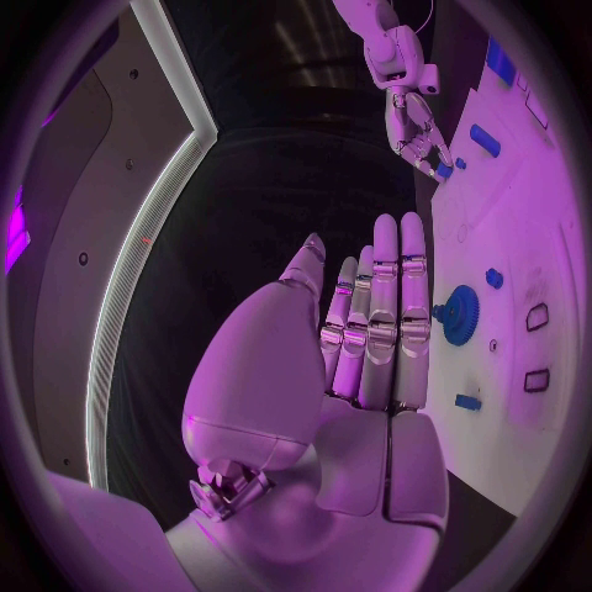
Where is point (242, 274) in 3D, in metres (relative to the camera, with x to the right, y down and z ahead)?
(-0.233, -0.075, 0.669)

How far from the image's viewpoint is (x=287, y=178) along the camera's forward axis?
0.743 metres

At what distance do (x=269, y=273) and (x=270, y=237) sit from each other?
0.130m

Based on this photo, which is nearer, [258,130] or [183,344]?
[183,344]

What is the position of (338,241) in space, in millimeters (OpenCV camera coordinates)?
(154, -174, 633)

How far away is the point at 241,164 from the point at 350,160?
611 millimetres

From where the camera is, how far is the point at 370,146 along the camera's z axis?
0.719 meters

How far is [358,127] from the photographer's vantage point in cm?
77.8

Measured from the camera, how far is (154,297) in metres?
0.735

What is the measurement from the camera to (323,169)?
2.370 ft

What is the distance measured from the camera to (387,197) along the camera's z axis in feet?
2.102

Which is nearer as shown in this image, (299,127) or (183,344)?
(183,344)

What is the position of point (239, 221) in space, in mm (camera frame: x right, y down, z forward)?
(-277, -284, 733)

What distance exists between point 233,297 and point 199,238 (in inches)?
14.35

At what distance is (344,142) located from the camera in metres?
0.745

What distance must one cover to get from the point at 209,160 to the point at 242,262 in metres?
0.775

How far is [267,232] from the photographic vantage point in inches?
27.29

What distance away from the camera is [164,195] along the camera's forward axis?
0.828 m

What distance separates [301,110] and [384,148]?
0.534 meters

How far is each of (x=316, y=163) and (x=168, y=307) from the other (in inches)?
37.24
